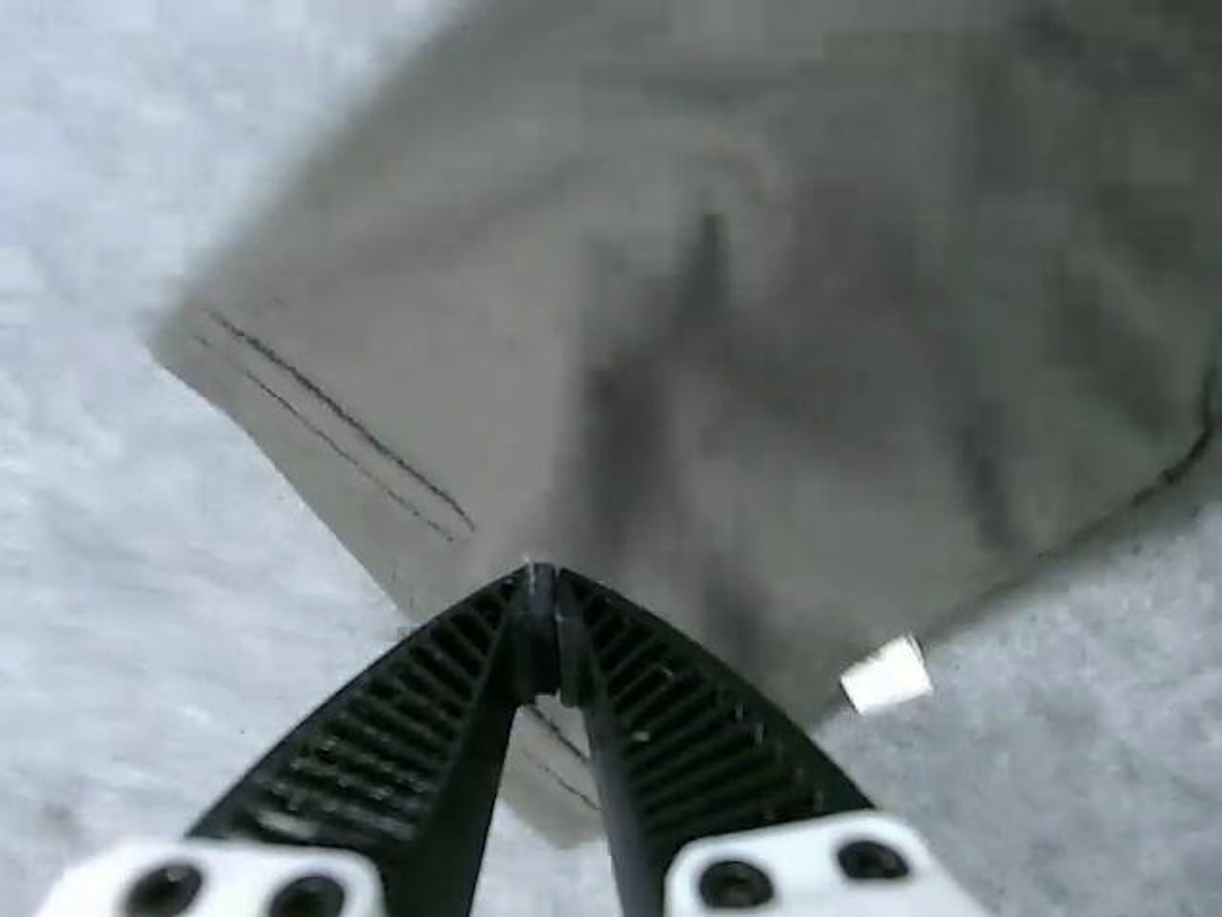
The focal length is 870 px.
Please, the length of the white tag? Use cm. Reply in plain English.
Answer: The longest visible dimension of the white tag is 1.5 centimetres.
